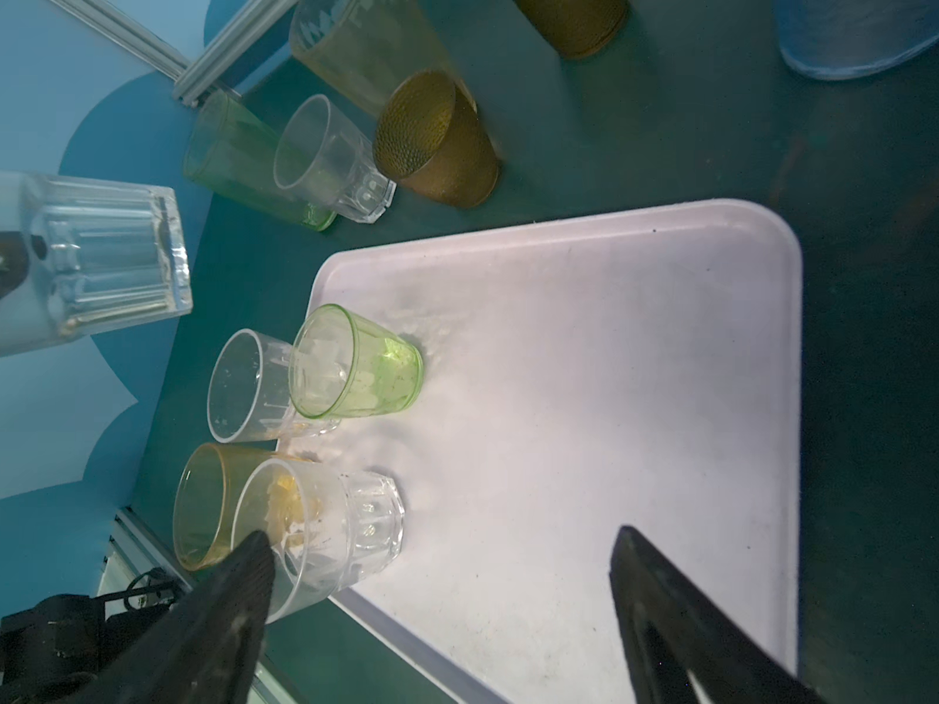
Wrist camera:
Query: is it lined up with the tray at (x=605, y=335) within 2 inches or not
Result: no
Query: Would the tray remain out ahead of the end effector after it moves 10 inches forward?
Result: no
